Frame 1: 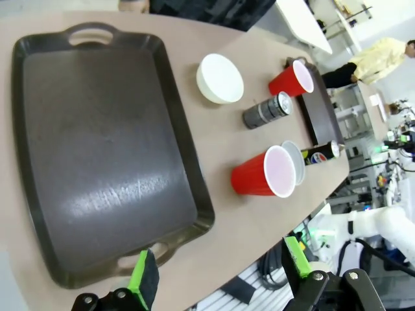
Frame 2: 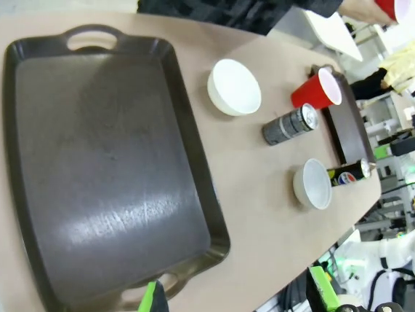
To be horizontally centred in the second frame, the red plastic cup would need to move left.
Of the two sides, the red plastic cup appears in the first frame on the right.
